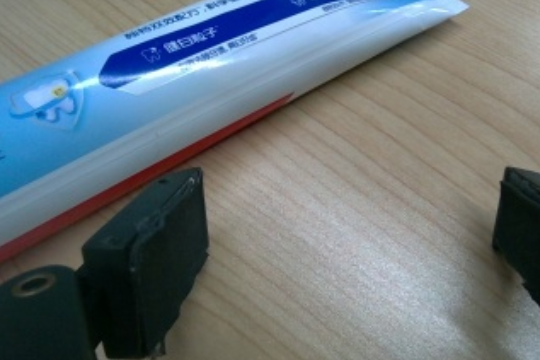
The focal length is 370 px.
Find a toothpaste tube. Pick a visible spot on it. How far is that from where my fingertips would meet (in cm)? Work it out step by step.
Where the fingertips would meet: pixel (347, 188), depth ≈ 11.2 cm
Toothpaste tube: pixel (70, 133), depth ≈ 8.8 cm
Forward = object depth − fingertip depth = 8.8 − 11.2 = -2.4 cm
Right of the fingertips ≈ -6.8 cm
Down from the fingertips ≈ -1.4 cm
Total distance = √(forward² + right² + down²) = √((-2.4)² + (-6.8)² + (-1.4)²) = 7.3 cm
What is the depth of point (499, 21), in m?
0.145
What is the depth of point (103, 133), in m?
0.091
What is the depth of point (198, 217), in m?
0.085
